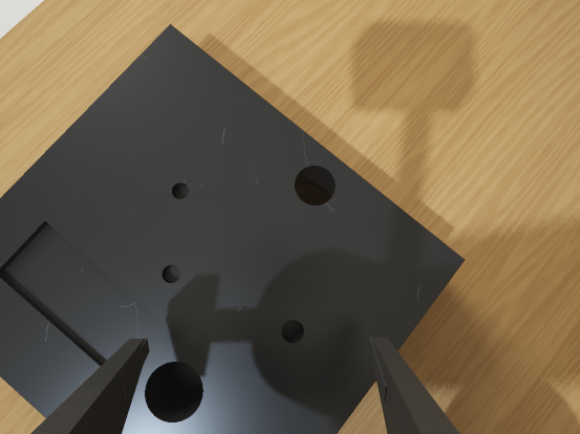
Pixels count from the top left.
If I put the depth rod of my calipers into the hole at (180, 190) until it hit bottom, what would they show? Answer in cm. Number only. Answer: 0.7
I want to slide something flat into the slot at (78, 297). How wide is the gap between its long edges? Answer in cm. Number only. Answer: 3.0
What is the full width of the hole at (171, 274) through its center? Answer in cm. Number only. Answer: 0.8
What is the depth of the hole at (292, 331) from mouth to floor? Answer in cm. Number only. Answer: 1.6
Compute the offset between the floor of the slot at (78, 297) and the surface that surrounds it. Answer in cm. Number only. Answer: 0.4
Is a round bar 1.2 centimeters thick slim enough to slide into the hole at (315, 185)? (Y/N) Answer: Y
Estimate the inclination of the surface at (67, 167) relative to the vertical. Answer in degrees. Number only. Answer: 90
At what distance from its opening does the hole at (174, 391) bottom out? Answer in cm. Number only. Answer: 3.3
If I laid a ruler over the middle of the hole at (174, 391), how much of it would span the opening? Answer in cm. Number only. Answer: 2.5
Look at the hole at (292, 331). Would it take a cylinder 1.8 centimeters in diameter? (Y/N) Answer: N
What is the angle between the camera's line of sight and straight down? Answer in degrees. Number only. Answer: 9
